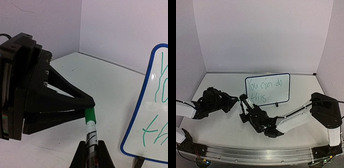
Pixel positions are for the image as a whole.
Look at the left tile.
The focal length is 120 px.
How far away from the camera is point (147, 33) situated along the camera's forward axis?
1.563ft

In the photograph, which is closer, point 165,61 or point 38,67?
point 38,67

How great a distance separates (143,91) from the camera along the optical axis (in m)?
0.17

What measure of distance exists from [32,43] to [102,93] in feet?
1.07

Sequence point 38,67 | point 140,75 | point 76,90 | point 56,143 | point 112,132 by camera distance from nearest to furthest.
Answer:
point 38,67 → point 76,90 → point 56,143 → point 112,132 → point 140,75

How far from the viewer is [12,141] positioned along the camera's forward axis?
8.95 inches

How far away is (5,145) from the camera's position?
214mm

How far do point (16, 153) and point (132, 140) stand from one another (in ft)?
0.79

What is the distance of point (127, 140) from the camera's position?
0.19 m

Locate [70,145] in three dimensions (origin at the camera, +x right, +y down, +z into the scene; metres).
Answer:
(-0.032, 0.133, 0.238)

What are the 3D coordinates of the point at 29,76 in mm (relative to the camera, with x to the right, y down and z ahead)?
(-46, -7, 95)

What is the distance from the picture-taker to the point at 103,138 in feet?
0.84

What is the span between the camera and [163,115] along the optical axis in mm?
163

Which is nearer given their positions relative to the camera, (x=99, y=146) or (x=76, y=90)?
(x=99, y=146)

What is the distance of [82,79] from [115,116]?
0.693 feet

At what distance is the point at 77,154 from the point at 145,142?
171 mm

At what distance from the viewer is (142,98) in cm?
17.4

